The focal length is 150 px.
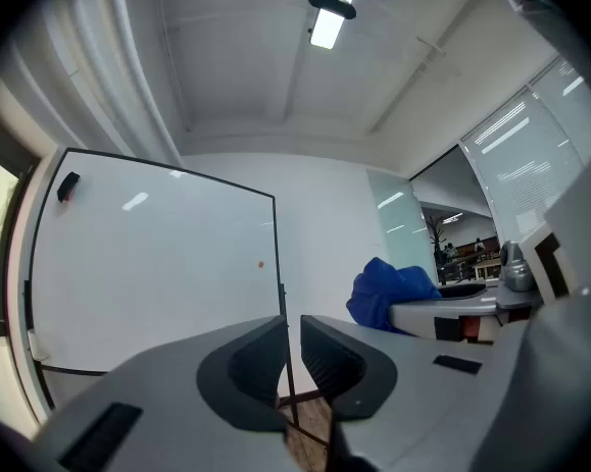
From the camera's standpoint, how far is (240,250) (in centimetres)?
78.8

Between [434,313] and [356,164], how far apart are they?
2121 mm

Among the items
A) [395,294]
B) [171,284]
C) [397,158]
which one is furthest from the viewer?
[397,158]

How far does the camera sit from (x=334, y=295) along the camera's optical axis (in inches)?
53.11

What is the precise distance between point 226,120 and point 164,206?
2.020 meters

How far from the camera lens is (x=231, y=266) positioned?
2.402 feet

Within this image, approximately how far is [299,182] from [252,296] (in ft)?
4.010

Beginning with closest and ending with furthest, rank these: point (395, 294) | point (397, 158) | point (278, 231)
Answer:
point (395, 294) → point (278, 231) → point (397, 158)

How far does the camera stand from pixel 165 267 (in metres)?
0.525

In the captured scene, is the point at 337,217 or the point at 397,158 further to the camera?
the point at 397,158

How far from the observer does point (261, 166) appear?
60.59 inches

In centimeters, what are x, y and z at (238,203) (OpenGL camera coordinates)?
(-32.8, 18.8, -84.8)

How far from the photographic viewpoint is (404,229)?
1.728 meters

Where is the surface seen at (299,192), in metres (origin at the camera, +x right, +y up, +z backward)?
(0.041, 0.450, -1.543)

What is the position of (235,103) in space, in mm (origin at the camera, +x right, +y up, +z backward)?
(-821, 1802, -1641)

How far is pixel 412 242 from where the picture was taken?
67.43 inches

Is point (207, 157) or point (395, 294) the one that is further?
point (207, 157)

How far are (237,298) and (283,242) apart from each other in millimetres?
735

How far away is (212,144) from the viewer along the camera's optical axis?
171.2 cm

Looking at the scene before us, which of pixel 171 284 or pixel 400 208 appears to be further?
pixel 400 208

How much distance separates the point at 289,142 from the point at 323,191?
97.2 cm

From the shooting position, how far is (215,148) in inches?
67.19

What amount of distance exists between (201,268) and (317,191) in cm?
132.5
